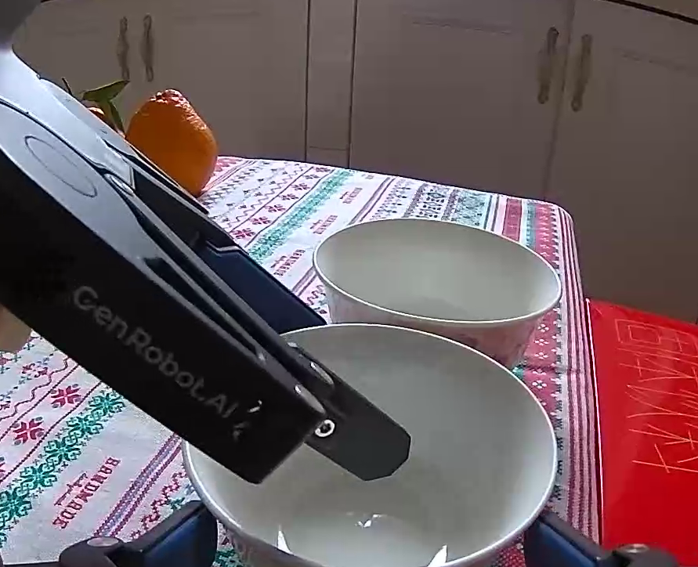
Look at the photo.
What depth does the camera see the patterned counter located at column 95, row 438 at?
Approximately 22.7 cm

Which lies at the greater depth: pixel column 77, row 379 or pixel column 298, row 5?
Pixel column 298, row 5

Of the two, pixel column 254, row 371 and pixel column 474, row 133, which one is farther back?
Pixel column 474, row 133

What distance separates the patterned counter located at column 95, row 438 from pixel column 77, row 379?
Approximately 4.8 cm

